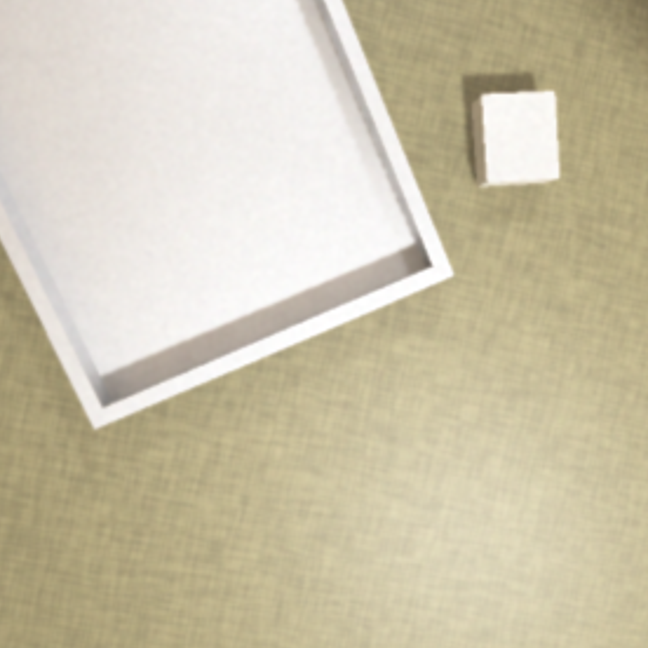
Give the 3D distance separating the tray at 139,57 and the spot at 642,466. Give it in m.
Close to 0.289 meters.
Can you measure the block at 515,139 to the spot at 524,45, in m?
The distance is about 0.050 meters.
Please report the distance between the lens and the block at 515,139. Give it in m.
The block at 515,139 sits about 0.359 meters away.
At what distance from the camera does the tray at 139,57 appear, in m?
Close to 0.368 meters.
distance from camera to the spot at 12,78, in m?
Around 0.366 meters.
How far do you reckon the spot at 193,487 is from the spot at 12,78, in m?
It comes to 0.184 meters.
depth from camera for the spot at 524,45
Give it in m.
Roughly 0.377 meters from the viewpoint.
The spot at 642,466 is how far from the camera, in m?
Looks like 0.392 meters.
